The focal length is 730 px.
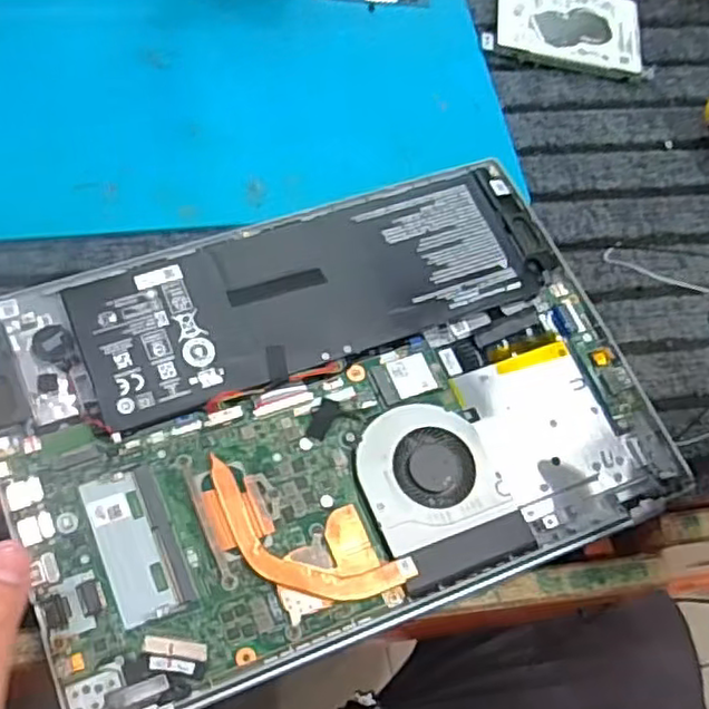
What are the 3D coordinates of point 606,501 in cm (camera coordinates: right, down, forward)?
(12.6, 7.6, 38.5)

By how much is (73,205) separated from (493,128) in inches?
10.26

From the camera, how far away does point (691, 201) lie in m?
0.499

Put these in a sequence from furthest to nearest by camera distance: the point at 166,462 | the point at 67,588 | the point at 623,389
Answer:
the point at 623,389 → the point at 166,462 → the point at 67,588

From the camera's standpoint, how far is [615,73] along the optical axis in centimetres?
52.8

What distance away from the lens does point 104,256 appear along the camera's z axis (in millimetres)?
398

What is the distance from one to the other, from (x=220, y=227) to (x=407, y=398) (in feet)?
0.475

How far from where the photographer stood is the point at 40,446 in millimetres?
332

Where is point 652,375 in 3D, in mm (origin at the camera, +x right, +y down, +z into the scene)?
(166, 15, 441)

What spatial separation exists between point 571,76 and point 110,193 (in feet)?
1.018

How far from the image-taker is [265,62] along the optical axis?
0.471 meters

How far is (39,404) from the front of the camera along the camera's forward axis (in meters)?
0.339

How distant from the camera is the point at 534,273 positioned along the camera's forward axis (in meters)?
0.431

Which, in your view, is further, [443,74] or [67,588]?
[443,74]

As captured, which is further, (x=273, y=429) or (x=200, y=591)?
(x=273, y=429)

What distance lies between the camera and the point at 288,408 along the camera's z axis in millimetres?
366

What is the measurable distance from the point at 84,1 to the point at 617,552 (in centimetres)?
45.9

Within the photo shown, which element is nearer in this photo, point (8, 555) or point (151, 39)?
point (8, 555)

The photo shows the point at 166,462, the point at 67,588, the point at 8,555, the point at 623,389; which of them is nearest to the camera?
the point at 8,555

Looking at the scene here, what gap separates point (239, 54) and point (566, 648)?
1.533 feet

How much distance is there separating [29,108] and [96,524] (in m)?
0.256

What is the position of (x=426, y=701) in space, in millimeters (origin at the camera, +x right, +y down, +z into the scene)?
(53, 265, 541)

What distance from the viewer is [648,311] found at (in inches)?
17.88
